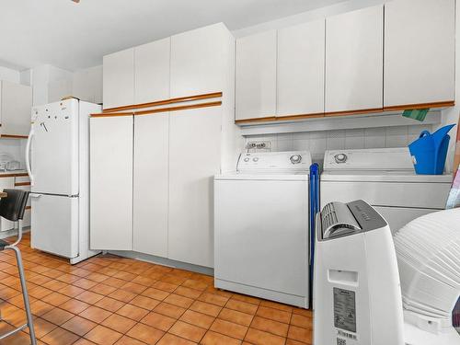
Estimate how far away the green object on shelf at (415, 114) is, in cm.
187.1
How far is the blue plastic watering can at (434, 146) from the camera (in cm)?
153.9
